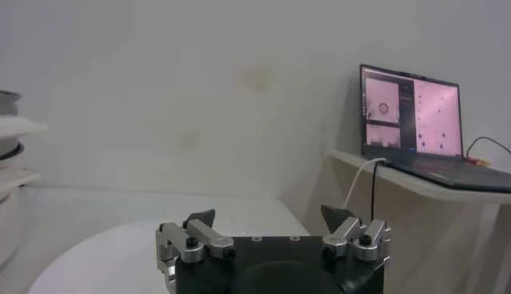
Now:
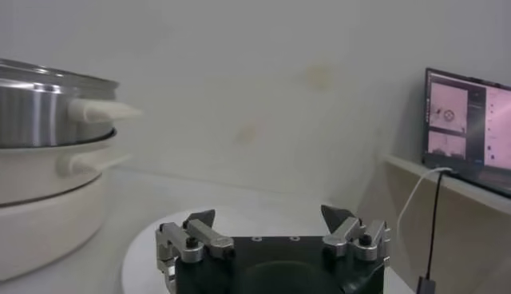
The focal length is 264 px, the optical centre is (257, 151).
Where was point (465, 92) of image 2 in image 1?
[396, 85]
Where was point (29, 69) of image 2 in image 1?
out of view
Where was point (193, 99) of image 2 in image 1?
[127, 107]
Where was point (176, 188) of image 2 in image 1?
[113, 203]
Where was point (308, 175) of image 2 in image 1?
[257, 175]
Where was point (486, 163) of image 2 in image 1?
[418, 150]
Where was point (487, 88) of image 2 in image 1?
[414, 81]
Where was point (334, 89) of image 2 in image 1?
[275, 89]
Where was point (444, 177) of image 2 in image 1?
[379, 167]
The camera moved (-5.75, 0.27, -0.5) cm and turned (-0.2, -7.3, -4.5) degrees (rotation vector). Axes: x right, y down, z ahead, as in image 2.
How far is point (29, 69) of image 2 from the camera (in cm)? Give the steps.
In image 1: out of view, so can't triangulate
Estimated depth: about 24.6 cm
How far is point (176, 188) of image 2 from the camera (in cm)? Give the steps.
In image 1: (113, 203)
Lens distortion: small
Corrected for the turn = (113, 203) rotated by (0.2, 7.3, 4.5) degrees = (151, 190)
Disparity in x = 151 - 176 = -25 px
Pixels from centre = 151 - 257 = -106 px
Depth = (focal length * move right - pixels from centre * move ahead) / disparity = (264 * (-5.75) - (-106) * (-0.5)) / (-25) = (-1518 - 53) / (-25) = -1571 / (-25) = 62.8 cm
